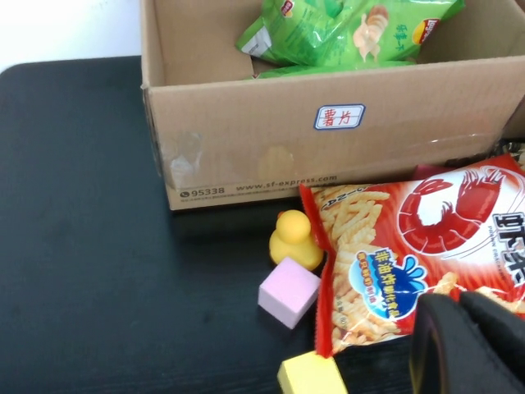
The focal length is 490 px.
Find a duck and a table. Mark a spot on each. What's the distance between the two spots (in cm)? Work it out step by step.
Duck: at (294, 238), depth ≈ 42.7 cm
Table: at (82, 246), depth ≈ 45.1 cm
Gap across the image ≈ 19.0 cm
Depth gap = 45.1 − 42.7 = 2.4 cm
Straight-line distance = √(gap across the image² + depth gap²) = √(19.0² + 2.4²) = 19.2 cm
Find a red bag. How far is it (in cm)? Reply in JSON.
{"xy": [418, 246], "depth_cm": 36.7}
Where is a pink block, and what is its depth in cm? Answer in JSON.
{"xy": [289, 291], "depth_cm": 39.4}
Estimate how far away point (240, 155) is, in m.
0.414
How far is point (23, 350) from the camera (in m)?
0.394
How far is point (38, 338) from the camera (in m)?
0.400
